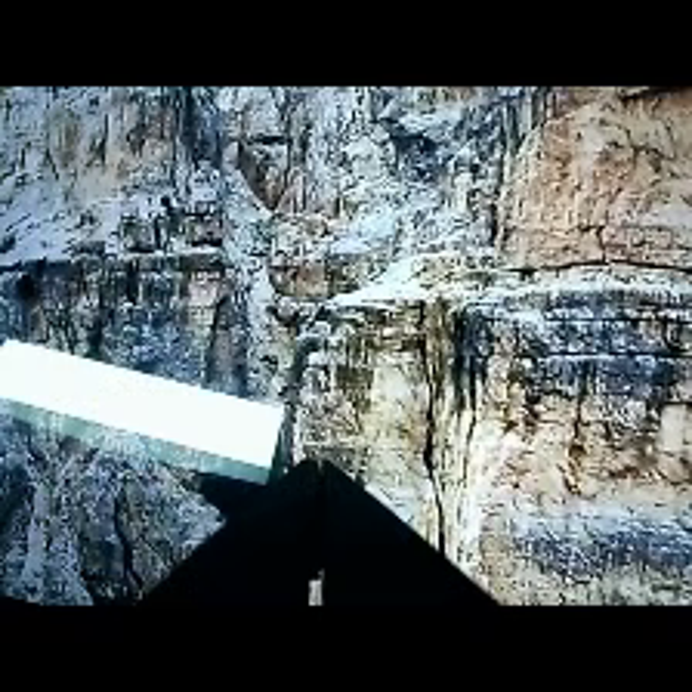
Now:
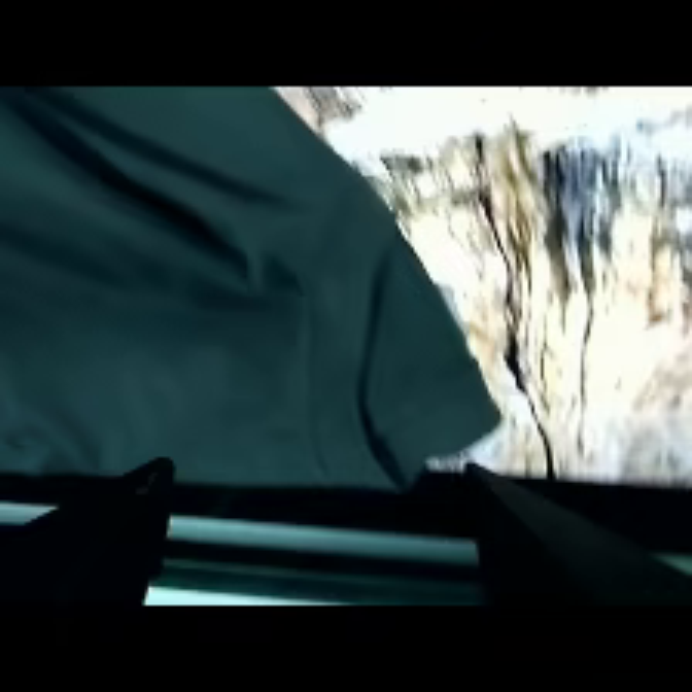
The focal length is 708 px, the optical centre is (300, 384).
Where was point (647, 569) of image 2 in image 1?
on the gripper
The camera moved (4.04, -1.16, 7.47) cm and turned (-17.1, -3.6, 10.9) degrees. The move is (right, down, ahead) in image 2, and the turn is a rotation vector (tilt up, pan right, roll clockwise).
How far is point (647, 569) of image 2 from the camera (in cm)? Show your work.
Same point in image 1: it moves with the camera, so can't triangulate
Depth by eye: about 10.9 cm
